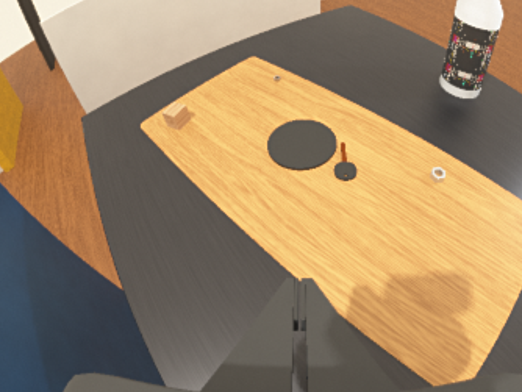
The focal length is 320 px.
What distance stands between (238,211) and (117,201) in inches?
6.41

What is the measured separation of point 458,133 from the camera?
35.8 cm

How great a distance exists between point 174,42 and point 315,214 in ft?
1.80

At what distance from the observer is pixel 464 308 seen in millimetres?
235

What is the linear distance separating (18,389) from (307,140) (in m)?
0.50

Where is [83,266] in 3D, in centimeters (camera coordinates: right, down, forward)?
(-46.6, 18.5, 73.8)

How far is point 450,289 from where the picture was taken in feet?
0.81

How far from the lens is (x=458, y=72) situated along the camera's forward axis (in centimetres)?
37.3

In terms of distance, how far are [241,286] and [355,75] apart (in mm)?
361

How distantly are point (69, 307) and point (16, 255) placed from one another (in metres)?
0.16

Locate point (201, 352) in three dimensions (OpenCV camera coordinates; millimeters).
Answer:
(-56, 138, 259)

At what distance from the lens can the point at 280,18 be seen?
733 millimetres

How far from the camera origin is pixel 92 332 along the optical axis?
58.4 cm

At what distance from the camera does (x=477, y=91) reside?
1.269 ft

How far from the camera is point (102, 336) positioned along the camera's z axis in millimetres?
611

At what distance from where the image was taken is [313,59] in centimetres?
50.2

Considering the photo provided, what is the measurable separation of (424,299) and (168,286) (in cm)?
24.3

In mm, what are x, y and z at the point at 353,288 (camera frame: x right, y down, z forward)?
(82, 84, 270)
